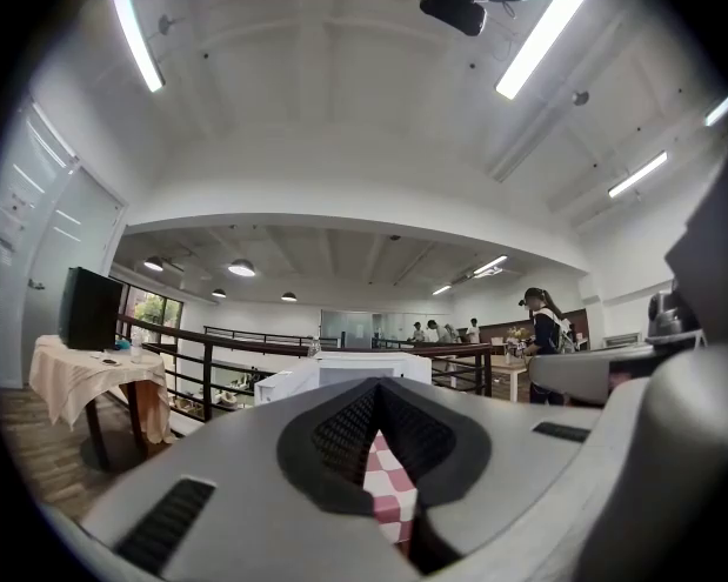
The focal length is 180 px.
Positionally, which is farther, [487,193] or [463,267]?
[463,267]

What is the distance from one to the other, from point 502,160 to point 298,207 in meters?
2.649

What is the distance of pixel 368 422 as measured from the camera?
3.60 inches

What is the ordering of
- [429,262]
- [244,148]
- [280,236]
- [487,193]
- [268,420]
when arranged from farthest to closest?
[429,262] > [280,236] > [487,193] > [244,148] > [268,420]

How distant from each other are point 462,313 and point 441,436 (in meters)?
5.482

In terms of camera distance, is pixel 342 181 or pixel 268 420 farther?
pixel 342 181

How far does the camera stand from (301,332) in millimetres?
4353

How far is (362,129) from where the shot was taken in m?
1.711

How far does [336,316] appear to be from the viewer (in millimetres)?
4711

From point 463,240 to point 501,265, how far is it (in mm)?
3087

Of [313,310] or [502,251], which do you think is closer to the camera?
[502,251]

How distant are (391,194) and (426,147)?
0.995m

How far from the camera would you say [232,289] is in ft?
13.725

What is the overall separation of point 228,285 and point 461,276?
633.8 centimetres

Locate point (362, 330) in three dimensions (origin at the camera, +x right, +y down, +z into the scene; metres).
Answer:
(-0.032, 1.089, 4.750)

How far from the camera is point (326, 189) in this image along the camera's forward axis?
1597 millimetres

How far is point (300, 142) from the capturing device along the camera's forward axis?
5.333ft

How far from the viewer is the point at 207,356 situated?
3.844ft

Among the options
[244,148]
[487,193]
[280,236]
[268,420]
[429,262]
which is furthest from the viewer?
[429,262]

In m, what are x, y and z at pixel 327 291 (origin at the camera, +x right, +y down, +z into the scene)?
(-0.977, -0.001, 4.711)

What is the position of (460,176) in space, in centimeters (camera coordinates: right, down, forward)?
(121.7, -145.7, 186.0)

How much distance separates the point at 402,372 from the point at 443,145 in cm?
259.5

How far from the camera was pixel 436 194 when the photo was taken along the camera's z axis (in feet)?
5.800
